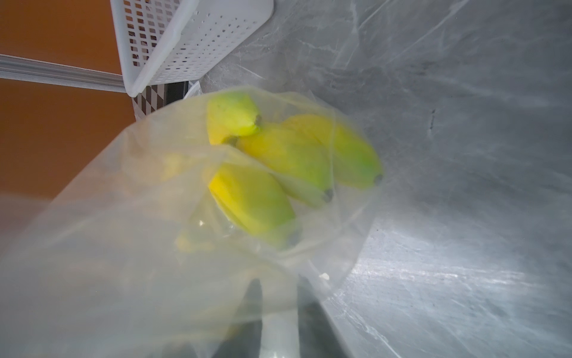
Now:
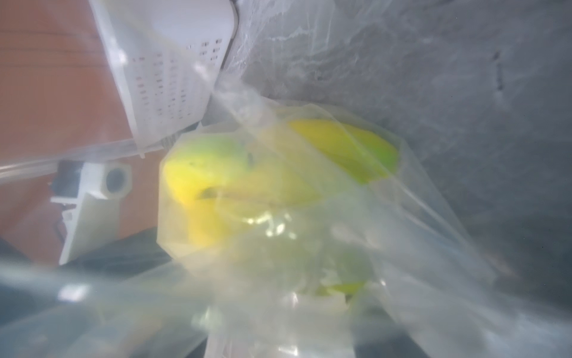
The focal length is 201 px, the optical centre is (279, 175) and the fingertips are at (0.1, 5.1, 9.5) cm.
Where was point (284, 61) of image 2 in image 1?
[308, 64]
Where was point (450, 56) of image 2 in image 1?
[414, 103]
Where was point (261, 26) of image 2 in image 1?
[295, 28]
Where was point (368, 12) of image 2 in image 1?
[378, 59]
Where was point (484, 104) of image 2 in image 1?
[422, 134]
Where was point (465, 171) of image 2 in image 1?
[405, 167]
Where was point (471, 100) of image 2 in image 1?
[417, 130]
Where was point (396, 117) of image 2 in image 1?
[377, 128]
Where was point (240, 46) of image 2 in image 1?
[268, 33]
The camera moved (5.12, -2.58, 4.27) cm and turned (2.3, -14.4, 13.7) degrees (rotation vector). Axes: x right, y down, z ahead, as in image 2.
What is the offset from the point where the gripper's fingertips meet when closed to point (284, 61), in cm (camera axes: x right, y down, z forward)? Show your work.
In image 1: (308, 64)
Lens distortion: small
Corrected for the turn = (308, 64) rotated by (-2.3, 14.4, -13.7) degrees = (333, 59)
Disparity in x = 333 − 284 = 49 px
Pixels from centre = 333 − 279 = 54 px
Depth = (focal length × move right − pixels from centre × move ahead) / disparity = (201 × 5.12 − 54 × 4.27) / 49 = (1029.12 − 230.58) / 49 = 798.54 / 49 = 16.3 cm
Right of the camera ≈ 0.4 cm
Down from the camera ≈ -8.6 cm
Offset = (right, down, depth) − fingertips = (0.4, -8.6, 16.3) − (0.1, 5.1, 9.5) = (0.3, -13.7, 6.8) cm
Between the fingers? no
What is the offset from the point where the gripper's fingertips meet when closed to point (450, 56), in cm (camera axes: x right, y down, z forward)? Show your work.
In image 1: (414, 103)
Lens distortion: small, but non-square pixels can throw off triangulation
Estimated depth ≈ 8.1 cm
Right of the camera ≈ 6.9 cm
Down from the camera ≈ -4.5 cm
Offset = (right, down, depth) − fingertips = (6.9, -4.5, 8.1) − (0.1, 5.1, 9.5) = (6.8, -9.6, -1.4) cm
Between the fingers? no
